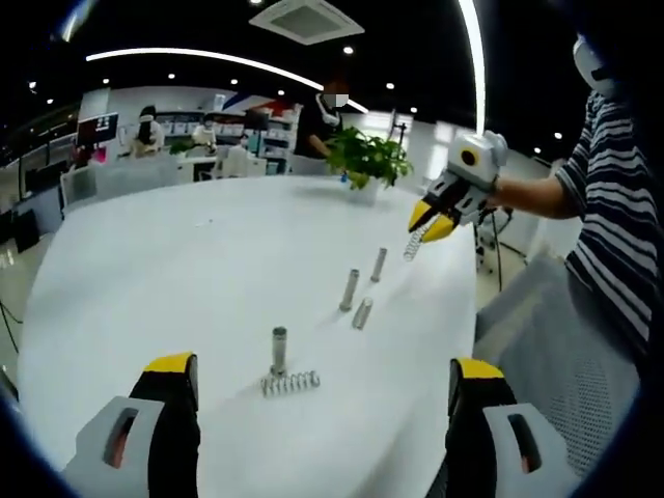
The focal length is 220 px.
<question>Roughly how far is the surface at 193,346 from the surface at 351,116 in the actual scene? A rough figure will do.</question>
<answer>Close to 5.9 metres.</answer>
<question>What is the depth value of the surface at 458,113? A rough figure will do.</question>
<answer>Maybe 3.4 metres.</answer>
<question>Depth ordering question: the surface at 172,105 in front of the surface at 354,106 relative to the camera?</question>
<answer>Yes</answer>
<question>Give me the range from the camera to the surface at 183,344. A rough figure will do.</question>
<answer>0.2 metres or so.</answer>
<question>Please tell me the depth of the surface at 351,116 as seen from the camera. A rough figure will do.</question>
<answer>The camera is 4.8 metres from the surface at 351,116.</answer>
